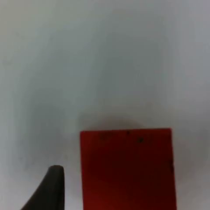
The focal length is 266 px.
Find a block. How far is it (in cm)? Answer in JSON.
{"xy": [127, 168], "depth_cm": 14.6}
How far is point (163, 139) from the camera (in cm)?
14.6
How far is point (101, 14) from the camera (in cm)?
20.0
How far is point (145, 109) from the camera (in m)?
0.19
